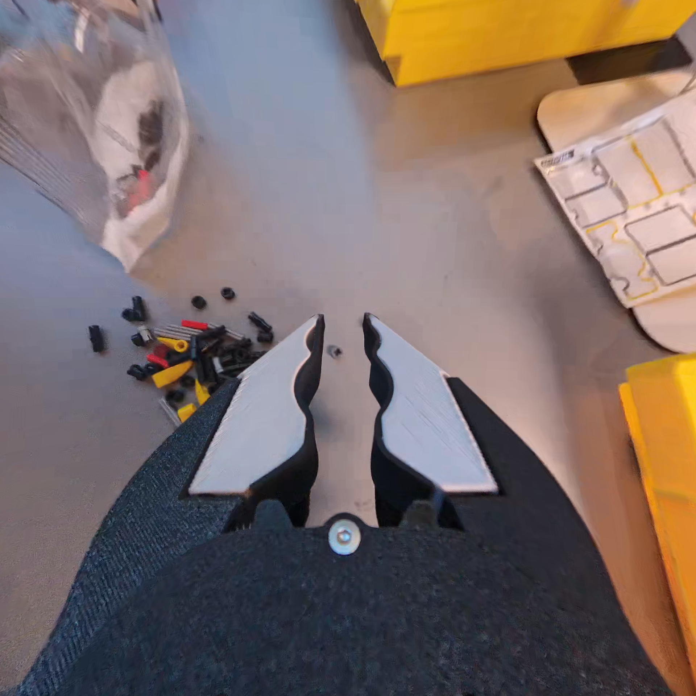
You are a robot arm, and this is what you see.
<question>Estimate, in the real 3D scene, the distance from point [152, 222] to point [145, 162]. In mm, please.</question>
<answer>32</answer>
<question>Depth of point [607, 144] from the viewer in mm?</question>
<answer>218</answer>
<question>Quick check: how far is point [178, 178] from point [634, 236] in mm?</question>
<answer>320</answer>
